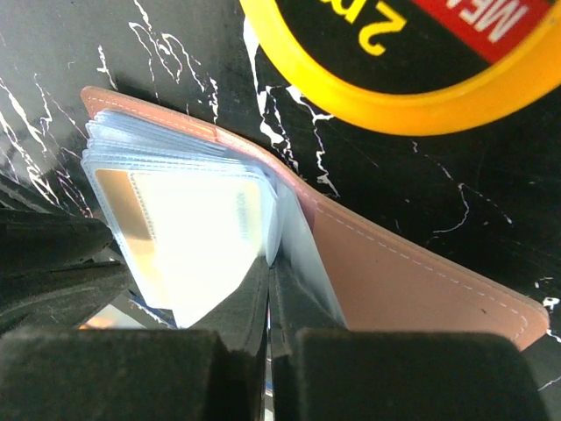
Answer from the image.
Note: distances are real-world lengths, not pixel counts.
Tell me the distance between point (526, 234) and point (539, 188). Use a full sentence.
Answer:
Measured in 3D, the distance from point (526, 234) to point (539, 188) is 1.3 cm.
For the log: distance between point (8, 140) and point (390, 255)? Tell me briefly.
Answer:
distance from point (8, 140) to point (390, 255) is roughly 25.4 cm
Estimate the camera's range to point (458, 337). Tell me briefly.
Answer:
Looking through the camera, point (458, 337) is about 3.3 cm away.
Tell which is farther away: point (390, 255) or point (539, 188). Use a full sentence.
Answer:
Of the pair point (390, 255) and point (539, 188), the one farther out is point (390, 255).
Report the depth value at point (385, 317). Tell me briefly.
Answer:
The camera depth at point (385, 317) is 12.7 cm.
how far point (393, 105) from point (385, 317)
Use a full sentence.
Answer:
In the real scene, point (393, 105) and point (385, 317) are separated by 8.6 cm, point to point.
